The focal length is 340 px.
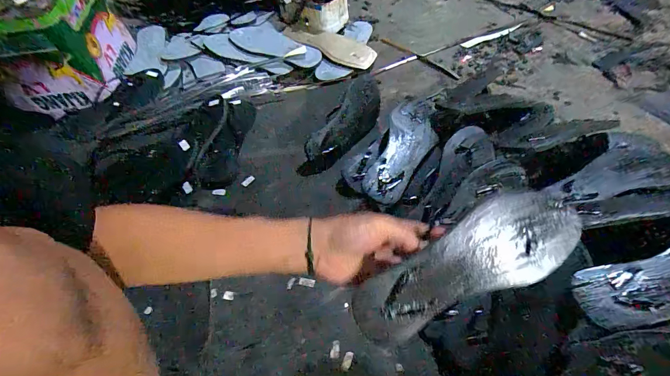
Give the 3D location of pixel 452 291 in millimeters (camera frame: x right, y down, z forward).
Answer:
(117, 104, 337)

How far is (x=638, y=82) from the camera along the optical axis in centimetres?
71.9

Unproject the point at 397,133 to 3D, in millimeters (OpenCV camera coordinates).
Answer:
(111, -97, 600)

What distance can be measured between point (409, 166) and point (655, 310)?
338 mm

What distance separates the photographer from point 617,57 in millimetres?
768

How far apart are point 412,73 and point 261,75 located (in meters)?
0.363

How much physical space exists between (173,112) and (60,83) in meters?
0.241

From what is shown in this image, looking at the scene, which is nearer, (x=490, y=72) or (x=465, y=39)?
(x=490, y=72)

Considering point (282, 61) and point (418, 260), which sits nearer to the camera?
point (418, 260)

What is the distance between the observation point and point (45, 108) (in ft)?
2.465

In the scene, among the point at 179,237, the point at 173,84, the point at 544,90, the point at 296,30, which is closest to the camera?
the point at 179,237

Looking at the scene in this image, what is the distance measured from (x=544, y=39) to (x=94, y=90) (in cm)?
104.1

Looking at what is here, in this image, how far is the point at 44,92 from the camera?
72.8 centimetres

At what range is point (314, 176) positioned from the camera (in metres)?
0.622

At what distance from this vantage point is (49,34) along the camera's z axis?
68.0 centimetres

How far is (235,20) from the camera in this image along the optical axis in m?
0.921

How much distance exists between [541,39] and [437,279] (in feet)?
2.504

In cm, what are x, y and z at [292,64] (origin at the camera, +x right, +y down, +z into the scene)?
(-10.3, -30.1, 82.0)

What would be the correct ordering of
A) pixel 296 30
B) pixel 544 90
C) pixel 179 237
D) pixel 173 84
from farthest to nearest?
pixel 296 30, pixel 173 84, pixel 544 90, pixel 179 237

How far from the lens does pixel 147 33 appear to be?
86.8cm

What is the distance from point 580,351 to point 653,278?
0.108 metres

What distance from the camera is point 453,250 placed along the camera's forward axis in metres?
0.331

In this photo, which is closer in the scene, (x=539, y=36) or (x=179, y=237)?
(x=179, y=237)
